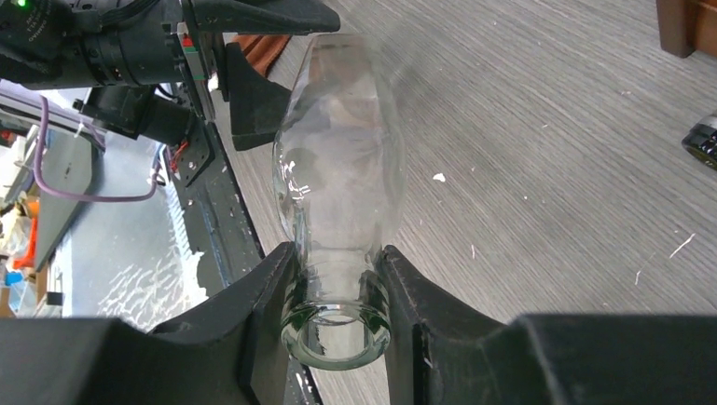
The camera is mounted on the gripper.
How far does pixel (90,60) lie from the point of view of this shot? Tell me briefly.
Around 9.8 inches.
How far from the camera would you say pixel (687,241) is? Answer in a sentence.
I'd say 8.5 inches.
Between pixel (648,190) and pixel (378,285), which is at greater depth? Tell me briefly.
Pixel (648,190), I'd say.
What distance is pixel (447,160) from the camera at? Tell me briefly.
Looks like 12.5 inches.
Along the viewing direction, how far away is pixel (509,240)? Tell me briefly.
Close to 10.7 inches.
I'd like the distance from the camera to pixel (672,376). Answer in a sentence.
It's roughly 1.2 inches from the lens.
